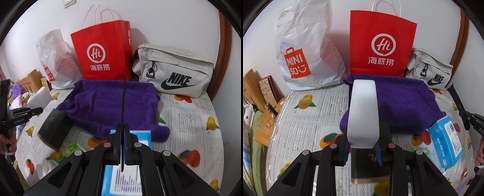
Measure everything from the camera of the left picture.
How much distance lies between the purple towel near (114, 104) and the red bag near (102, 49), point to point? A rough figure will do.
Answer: ~21 cm
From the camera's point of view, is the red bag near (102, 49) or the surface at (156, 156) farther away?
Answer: the red bag near (102, 49)
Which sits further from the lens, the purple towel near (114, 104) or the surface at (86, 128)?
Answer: the purple towel near (114, 104)
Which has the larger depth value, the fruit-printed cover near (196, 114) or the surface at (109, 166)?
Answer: the fruit-printed cover near (196, 114)
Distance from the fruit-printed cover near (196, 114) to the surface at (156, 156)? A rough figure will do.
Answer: ~30 cm
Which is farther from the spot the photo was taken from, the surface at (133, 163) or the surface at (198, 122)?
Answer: the surface at (198, 122)
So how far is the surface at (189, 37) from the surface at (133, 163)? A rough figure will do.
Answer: ~50 cm
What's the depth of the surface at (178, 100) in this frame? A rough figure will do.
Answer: ~31 cm
